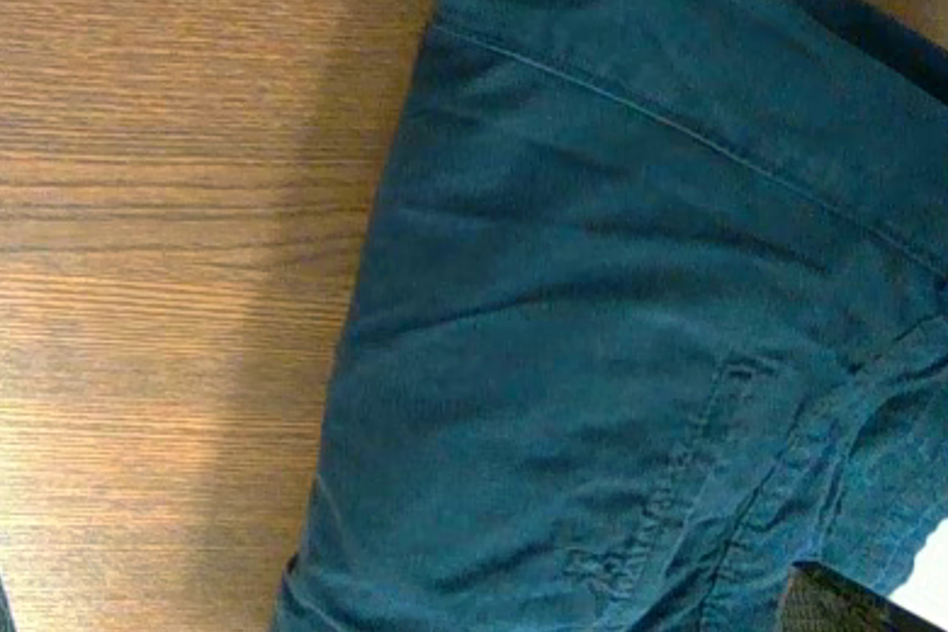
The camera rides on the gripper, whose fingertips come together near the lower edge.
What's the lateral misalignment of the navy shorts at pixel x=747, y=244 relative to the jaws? 4.3 inches right
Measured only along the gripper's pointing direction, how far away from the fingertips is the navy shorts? 6.4 inches
